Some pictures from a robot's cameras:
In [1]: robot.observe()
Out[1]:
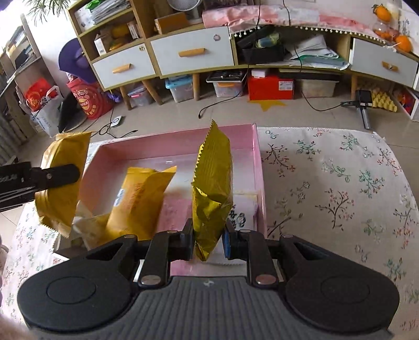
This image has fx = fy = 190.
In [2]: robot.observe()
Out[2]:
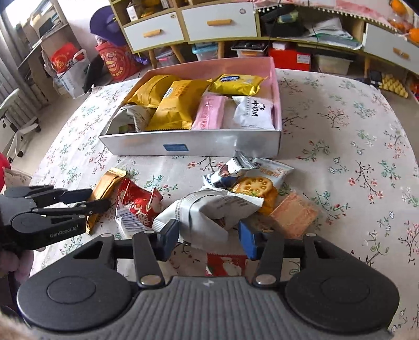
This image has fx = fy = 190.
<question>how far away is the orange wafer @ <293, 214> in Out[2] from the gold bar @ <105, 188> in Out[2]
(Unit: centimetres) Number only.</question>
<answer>22.1</answer>
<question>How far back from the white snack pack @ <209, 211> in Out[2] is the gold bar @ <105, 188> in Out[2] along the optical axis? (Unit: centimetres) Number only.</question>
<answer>10.1</answer>
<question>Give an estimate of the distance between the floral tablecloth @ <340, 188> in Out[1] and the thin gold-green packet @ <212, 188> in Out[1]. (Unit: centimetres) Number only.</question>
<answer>19.4</answer>
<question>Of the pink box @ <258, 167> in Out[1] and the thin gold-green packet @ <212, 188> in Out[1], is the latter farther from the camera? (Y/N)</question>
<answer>N</answer>
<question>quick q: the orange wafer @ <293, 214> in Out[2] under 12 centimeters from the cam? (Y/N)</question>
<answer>N</answer>
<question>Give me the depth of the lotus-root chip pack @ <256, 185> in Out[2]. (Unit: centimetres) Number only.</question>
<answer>18.6</answer>
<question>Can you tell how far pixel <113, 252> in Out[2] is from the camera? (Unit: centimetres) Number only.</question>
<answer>7.7</answer>
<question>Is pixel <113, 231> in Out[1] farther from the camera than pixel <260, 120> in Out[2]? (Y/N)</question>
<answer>N</answer>
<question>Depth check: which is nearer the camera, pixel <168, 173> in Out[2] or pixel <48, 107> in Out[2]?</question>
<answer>pixel <168, 173> in Out[2]</answer>
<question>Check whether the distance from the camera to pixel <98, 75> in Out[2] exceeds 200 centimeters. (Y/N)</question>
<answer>N</answer>
